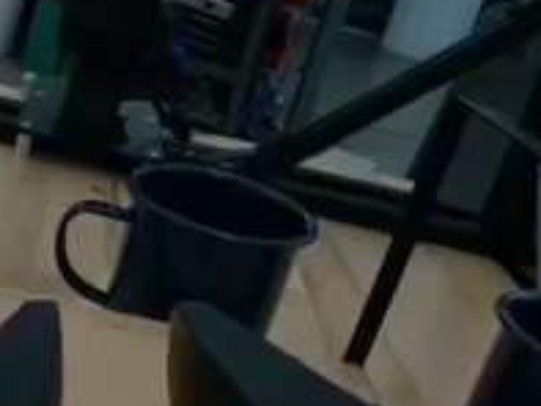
* **depth reading for the spot at [487, 396]:** 462mm.
* **estimated depth of the spot at [372, 336]:** 588mm.
* **the spot at [388, 26] ↔ the spot at [487, 325] distance:** 4616mm.
* **the spot at [37, 341] distance from the spot at [212, 347]:** 18mm.
